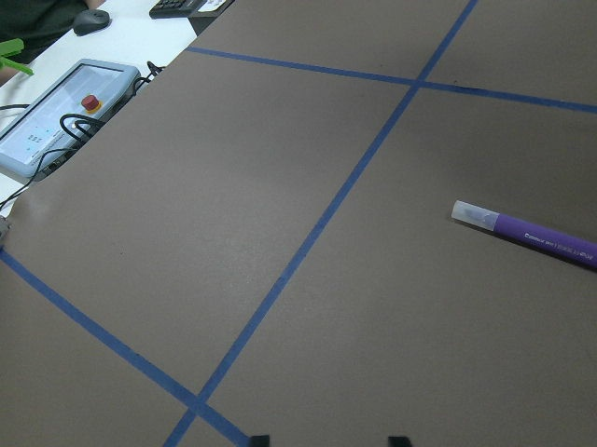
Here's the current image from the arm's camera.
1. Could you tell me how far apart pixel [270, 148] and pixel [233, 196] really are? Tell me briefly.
Straight line: 2.9 inches.
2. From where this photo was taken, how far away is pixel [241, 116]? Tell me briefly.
It's about 21.4 inches away.
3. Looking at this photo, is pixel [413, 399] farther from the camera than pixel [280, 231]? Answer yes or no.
no
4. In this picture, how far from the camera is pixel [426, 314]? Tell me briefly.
12.9 inches.
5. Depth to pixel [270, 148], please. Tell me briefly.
Roughly 19.4 inches from the viewpoint.
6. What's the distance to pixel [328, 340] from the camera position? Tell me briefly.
Maybe 13.4 inches.
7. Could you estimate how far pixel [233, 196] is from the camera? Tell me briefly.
Somewhere near 18.2 inches.
